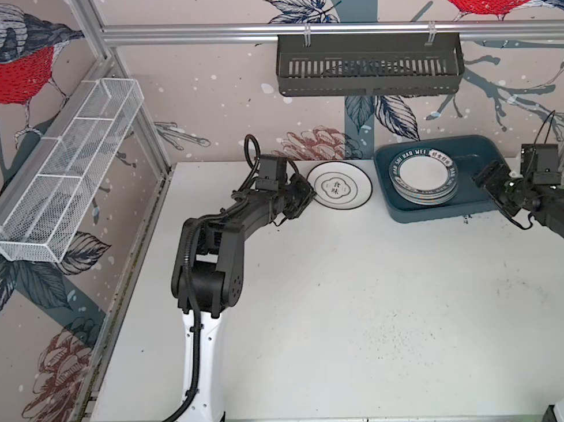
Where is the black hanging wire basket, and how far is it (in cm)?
(342, 65), 107.5 cm
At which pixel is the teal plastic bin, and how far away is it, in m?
(401, 209), 1.076 m
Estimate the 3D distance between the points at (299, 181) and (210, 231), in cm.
35.8
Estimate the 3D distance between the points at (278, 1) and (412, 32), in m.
0.311
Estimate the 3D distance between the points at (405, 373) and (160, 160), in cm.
89.1
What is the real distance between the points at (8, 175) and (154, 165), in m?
0.515
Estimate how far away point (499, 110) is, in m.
1.144
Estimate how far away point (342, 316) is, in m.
0.926
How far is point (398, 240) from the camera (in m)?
1.072
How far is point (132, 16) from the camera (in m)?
0.929
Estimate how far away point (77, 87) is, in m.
0.883
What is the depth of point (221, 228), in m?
0.660
